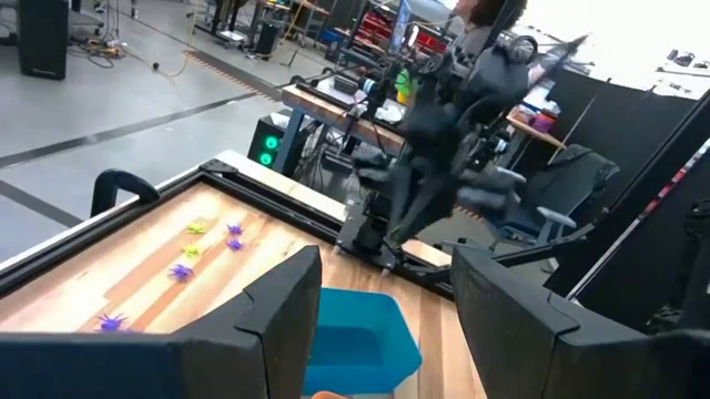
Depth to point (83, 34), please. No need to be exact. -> Roughly 3.5 metres.
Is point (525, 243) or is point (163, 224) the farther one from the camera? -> Point (525, 243).
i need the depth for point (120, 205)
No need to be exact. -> The depth is 0.6 metres.
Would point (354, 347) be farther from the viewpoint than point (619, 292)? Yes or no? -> no
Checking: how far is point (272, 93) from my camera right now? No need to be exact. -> The camera is 4.7 metres from point (272, 93).
